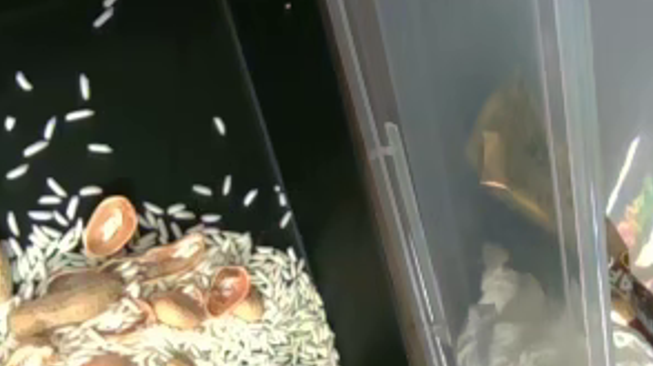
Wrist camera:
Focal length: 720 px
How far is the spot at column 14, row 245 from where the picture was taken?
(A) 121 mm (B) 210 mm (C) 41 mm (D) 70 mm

B

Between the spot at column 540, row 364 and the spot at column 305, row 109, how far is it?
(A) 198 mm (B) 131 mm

B

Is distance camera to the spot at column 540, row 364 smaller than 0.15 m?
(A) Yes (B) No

B

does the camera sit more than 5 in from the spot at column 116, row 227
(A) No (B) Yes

B

